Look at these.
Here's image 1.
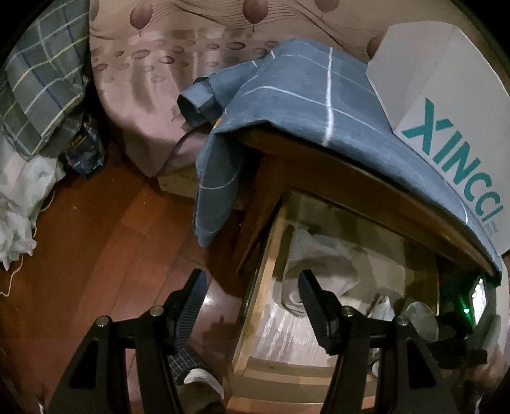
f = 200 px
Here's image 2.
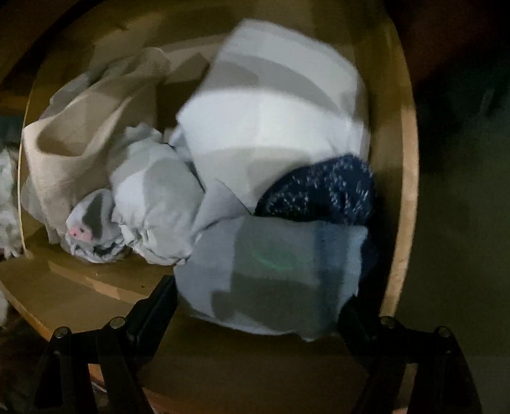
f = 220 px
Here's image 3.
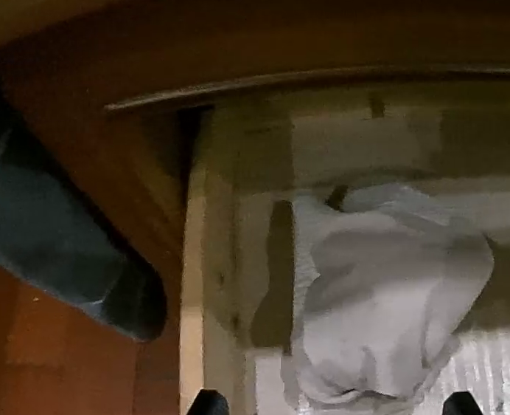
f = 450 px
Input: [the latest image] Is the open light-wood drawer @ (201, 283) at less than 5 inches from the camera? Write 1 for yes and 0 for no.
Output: 0
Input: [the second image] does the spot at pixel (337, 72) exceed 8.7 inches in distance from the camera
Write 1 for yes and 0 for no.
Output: 0
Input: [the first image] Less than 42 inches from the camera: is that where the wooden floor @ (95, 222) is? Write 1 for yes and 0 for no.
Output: 1
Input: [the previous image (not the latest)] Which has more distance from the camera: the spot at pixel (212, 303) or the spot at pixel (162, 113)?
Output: spot at pixel (162, 113)
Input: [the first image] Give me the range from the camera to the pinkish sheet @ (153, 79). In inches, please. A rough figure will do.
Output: 13
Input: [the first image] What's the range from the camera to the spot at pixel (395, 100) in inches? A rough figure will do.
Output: 4
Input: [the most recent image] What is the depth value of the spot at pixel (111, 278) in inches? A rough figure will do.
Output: 10
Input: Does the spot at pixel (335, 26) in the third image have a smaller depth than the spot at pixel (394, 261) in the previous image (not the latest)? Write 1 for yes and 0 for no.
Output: 0
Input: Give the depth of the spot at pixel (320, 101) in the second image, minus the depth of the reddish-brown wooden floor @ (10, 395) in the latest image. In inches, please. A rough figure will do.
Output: -17
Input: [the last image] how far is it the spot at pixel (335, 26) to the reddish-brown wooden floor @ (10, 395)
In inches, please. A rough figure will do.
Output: 25
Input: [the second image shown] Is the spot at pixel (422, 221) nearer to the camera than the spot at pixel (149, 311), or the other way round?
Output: spot at pixel (149, 311)
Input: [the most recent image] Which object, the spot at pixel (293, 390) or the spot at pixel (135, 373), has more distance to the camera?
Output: spot at pixel (135, 373)
